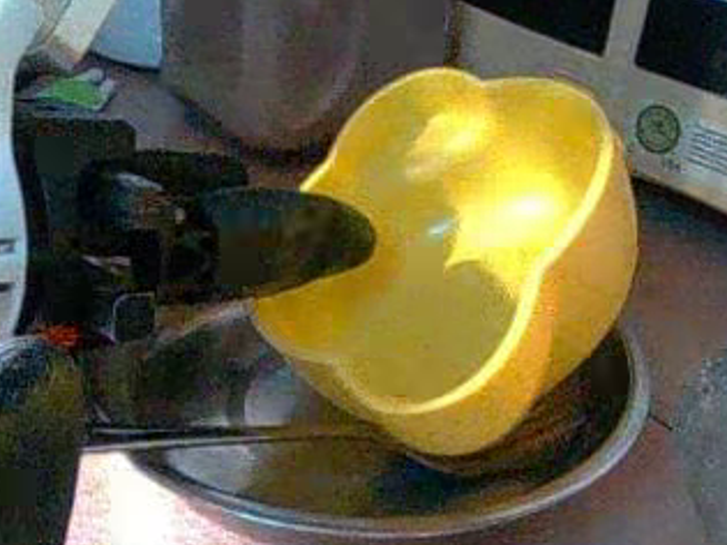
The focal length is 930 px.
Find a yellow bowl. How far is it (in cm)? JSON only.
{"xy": [488, 183], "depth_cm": 28.1}
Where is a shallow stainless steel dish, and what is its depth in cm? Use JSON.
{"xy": [340, 497], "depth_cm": 24.8}
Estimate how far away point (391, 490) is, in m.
0.25
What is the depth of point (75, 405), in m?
0.10
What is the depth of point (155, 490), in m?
0.25
